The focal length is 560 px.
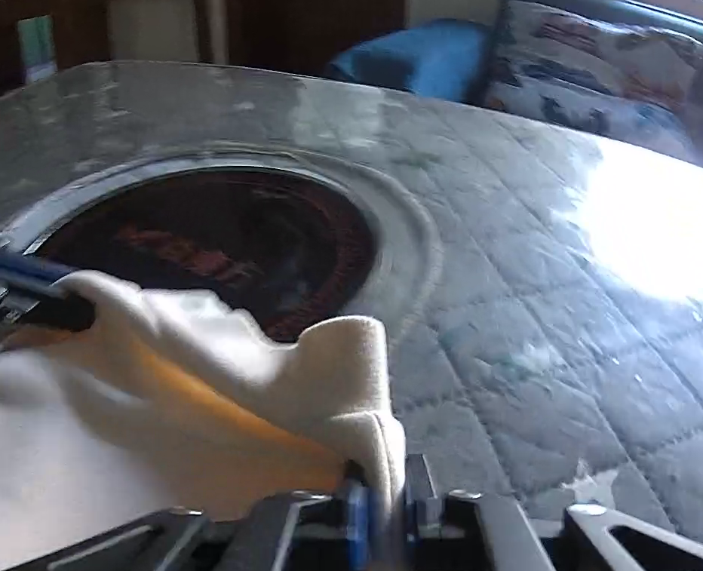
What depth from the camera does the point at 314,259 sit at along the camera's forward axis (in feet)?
1.032

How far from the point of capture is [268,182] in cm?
39.4

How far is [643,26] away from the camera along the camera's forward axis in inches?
53.80

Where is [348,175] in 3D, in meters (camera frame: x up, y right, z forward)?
(0.079, -0.003, 0.396)

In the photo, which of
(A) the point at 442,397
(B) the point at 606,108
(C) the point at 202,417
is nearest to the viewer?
(C) the point at 202,417

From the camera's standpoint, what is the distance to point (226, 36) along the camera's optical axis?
2265mm

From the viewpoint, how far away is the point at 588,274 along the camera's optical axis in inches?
11.70

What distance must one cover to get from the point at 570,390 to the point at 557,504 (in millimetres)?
61

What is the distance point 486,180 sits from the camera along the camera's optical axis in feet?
1.276

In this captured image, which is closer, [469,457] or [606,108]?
[469,457]

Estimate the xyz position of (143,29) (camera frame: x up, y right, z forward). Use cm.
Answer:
(123.9, -100.2, 236.1)

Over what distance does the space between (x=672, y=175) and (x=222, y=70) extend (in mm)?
520

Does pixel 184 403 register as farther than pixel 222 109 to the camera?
No

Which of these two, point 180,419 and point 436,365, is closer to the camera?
point 180,419

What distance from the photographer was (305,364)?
162 millimetres

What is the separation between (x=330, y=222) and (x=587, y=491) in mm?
222

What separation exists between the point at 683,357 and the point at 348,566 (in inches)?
8.77

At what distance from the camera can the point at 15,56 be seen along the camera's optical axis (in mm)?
3275

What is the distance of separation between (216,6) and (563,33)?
151.1 centimetres

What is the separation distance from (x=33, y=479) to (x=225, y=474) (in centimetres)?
7.6

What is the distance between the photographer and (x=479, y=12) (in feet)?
5.685

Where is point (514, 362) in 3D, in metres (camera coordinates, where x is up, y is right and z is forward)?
(-0.034, 0.072, 0.240)

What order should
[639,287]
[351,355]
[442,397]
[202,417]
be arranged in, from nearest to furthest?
[351,355]
[202,417]
[442,397]
[639,287]
